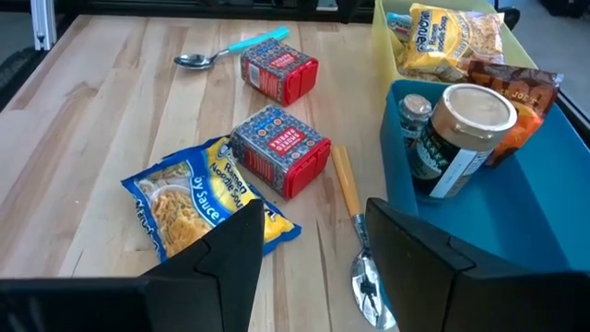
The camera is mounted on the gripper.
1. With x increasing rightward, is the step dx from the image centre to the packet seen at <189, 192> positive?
no
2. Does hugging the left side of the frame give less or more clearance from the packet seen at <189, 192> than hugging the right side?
less
